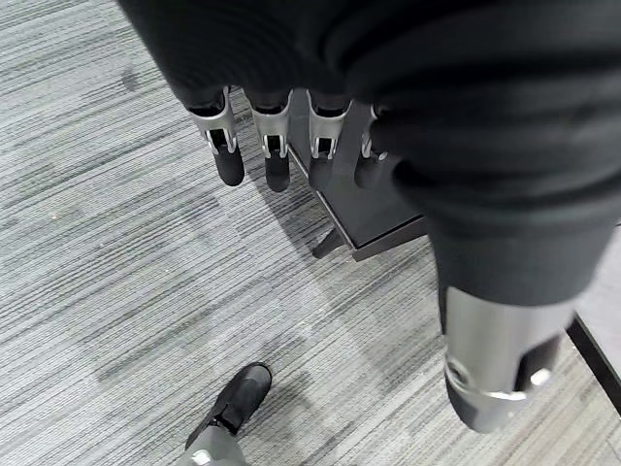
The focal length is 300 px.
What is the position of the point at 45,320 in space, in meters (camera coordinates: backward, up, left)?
(-0.506, -0.119, 0.445)

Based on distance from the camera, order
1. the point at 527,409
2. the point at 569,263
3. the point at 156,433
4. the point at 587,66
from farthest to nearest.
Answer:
1. the point at 527,409
2. the point at 156,433
3. the point at 569,263
4. the point at 587,66

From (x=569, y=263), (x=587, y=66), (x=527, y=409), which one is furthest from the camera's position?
(x=527, y=409)

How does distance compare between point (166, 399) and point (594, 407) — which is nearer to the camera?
point (166, 399)

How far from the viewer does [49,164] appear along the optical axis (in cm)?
55.0

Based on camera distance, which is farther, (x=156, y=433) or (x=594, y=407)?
(x=594, y=407)

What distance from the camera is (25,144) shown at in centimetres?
54.6

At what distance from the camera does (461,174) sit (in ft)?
0.202

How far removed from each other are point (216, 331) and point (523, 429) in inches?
26.77

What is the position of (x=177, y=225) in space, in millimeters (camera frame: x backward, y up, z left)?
(-577, 45, 259)

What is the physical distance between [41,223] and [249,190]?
36.1cm

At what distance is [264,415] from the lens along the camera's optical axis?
55.2cm

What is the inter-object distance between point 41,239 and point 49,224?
1.09 inches

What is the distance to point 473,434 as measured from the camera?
630 millimetres

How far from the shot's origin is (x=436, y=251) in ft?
0.279

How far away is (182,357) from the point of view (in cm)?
53.9

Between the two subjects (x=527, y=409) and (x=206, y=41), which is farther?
(x=527, y=409)

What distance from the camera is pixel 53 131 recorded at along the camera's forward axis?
559 mm

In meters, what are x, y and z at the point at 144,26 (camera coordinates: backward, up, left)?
(-0.071, 0.051, 0.039)

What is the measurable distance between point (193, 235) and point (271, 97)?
495 millimetres

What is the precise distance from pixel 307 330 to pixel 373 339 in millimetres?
139

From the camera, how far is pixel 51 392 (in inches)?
19.29

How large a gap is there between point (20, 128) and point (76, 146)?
0.096 metres
